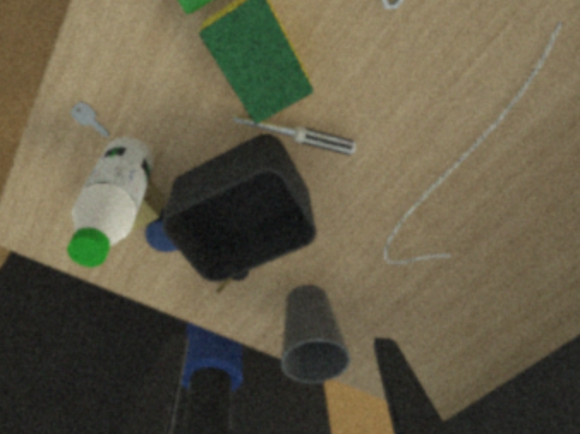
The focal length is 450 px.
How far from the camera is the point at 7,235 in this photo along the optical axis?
504 millimetres

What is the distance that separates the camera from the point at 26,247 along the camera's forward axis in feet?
1.693

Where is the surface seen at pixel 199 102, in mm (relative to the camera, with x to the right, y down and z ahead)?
(-89, -111, 434)

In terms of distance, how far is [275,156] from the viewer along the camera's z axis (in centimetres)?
42.1

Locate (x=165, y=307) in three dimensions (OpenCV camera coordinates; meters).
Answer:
(-0.168, 0.120, 0.589)

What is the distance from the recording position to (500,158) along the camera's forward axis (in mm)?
497

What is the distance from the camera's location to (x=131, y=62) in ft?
1.335

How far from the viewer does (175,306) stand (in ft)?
1.930

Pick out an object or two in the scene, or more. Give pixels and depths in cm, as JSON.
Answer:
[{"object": "key", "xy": [88, 117], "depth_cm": 42.9}, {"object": "bin", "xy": [241, 211], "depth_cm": 50.7}, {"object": "screwdriver", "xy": [306, 136], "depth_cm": 44.6}, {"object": "sponge", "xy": [256, 55], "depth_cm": 37.5}, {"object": "bottle", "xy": [110, 201], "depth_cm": 36.0}, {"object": "cap", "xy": [157, 235], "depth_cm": 49.3}]

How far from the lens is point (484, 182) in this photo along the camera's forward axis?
0.513m

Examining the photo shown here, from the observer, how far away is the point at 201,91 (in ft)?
1.405
